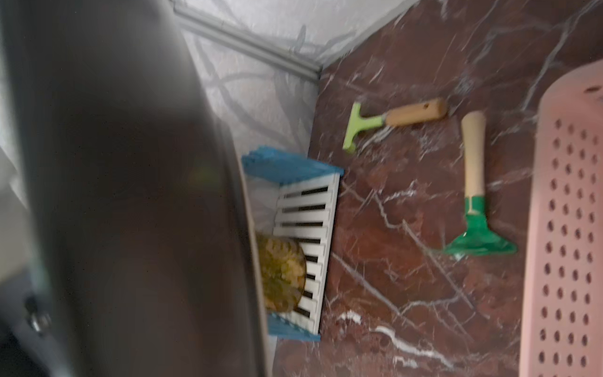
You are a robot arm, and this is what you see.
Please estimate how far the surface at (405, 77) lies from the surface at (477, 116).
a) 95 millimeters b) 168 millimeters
b)
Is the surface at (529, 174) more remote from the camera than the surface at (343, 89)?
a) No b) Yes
a)
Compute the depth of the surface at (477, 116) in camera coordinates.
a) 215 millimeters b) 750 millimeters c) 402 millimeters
c)
